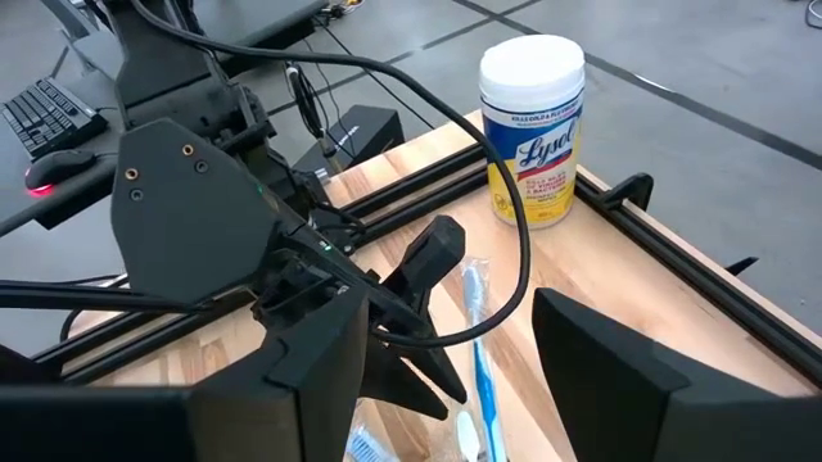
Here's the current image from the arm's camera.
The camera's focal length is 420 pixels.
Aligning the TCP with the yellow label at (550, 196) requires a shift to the right.
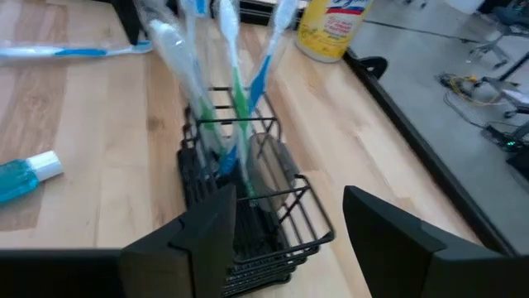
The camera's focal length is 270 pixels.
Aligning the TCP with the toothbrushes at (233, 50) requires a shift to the left.
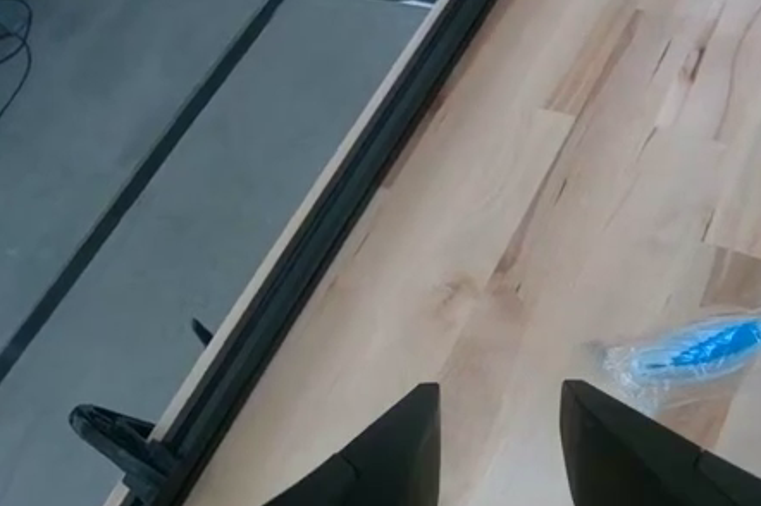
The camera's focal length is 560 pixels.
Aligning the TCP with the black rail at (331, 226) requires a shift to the left.
